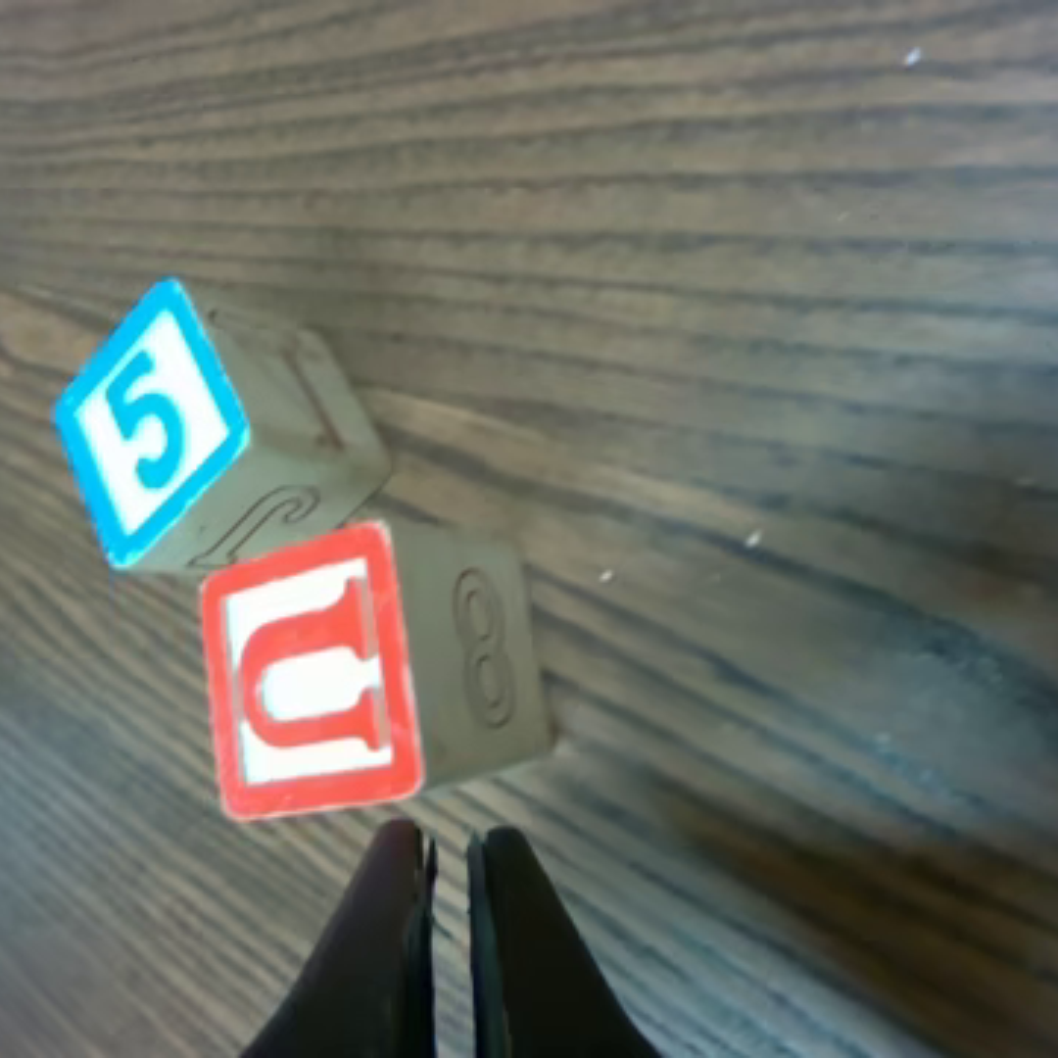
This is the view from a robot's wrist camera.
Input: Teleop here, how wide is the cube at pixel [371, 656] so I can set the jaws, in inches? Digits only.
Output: 1.6
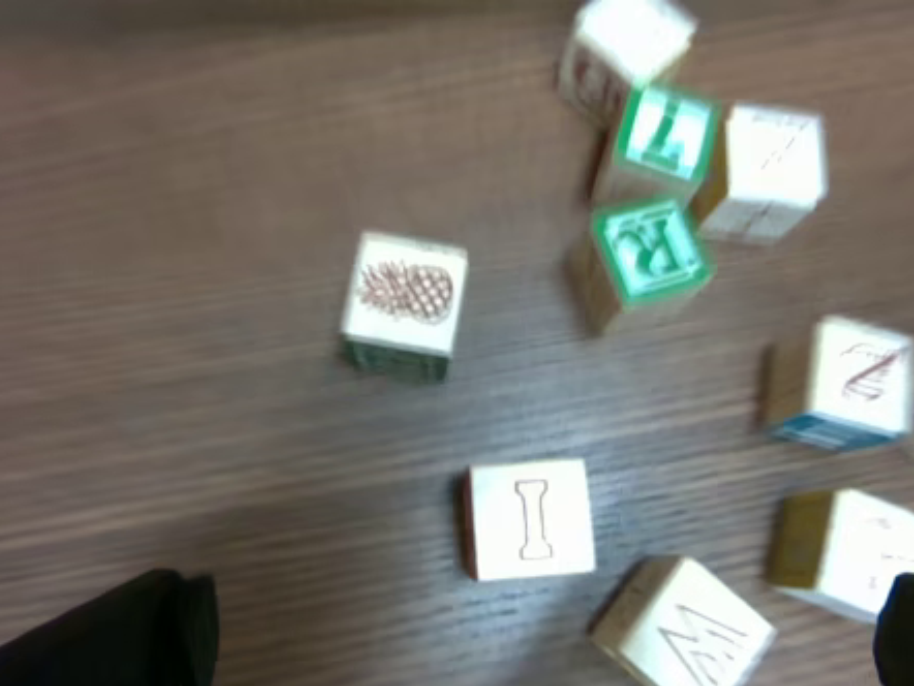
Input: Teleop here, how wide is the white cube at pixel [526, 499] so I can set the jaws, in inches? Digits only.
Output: 1.3
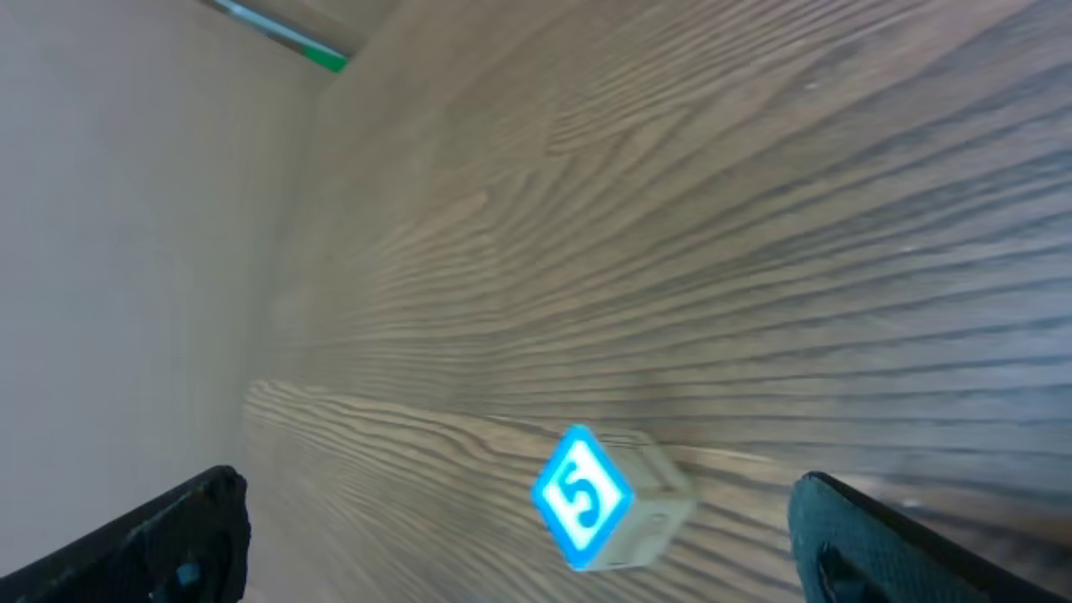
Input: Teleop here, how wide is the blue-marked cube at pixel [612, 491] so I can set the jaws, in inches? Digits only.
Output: 1.7
